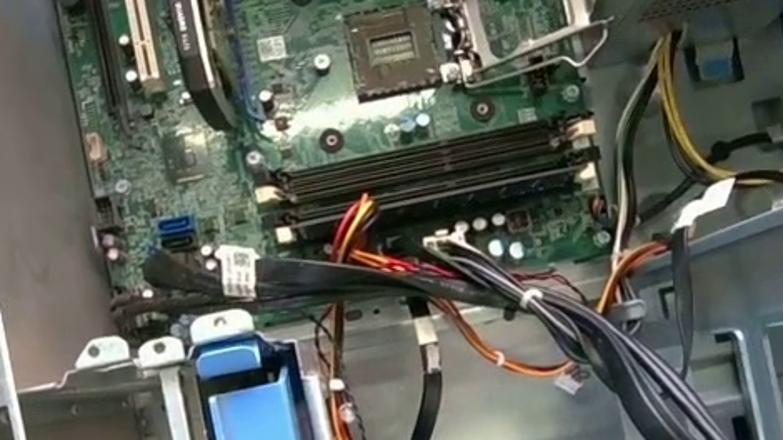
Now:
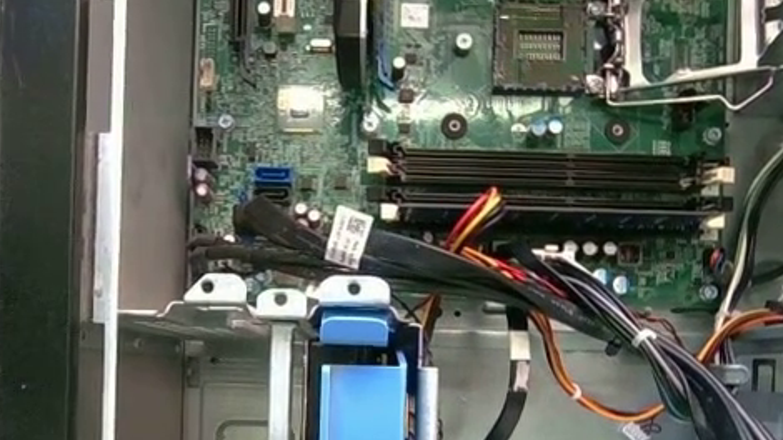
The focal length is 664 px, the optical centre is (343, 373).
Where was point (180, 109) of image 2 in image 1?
[78, 185]
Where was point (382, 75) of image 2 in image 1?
[251, 111]
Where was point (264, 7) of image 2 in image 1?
[131, 75]
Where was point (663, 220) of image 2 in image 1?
[540, 182]
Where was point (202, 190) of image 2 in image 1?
[113, 254]
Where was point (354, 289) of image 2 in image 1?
[220, 324]
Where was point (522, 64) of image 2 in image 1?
[380, 69]
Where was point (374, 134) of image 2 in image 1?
[259, 165]
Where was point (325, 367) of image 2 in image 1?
[212, 398]
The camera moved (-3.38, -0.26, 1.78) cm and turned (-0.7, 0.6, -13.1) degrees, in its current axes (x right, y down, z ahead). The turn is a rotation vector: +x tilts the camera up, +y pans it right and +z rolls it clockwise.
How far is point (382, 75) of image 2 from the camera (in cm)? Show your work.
In image 1: (251, 111)
Lens distortion: small
With the camera's turn undone = (251, 111) rotated by (0.7, -0.6, 13.1) degrees = (307, 86)
Shift in x = 307 - 382 = -75 px
Pixels from centre = 307 - 343 = -36 px
Depth = (focal length × move right - pixels from centre × move ahead) / shift = (664 × (-3.38) - (-36) × 1.78) / (-75) = (-2244.32 - (-64.08)) / (-75) = -2180.24 / (-75) = 29.1 cm
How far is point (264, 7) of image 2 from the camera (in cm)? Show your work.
In image 1: (131, 75)
Lens distortion: small
With the camera's turn undone = (131, 75) rotated by (0.7, -0.6, 13.1) degrees = (197, 23)
Shift in x = 197 - 264 = -67 px
Pixels from centre = 197 - 343 = -146 px
Depth = (focal length × move right - pixels from centre × move ahead) / shift = (664 × (-3.38) - (-146) × 1.78) / (-67) = (-2244.32 - (-259.88)) / (-67) = -1984.44 / (-67) = 29.6 cm
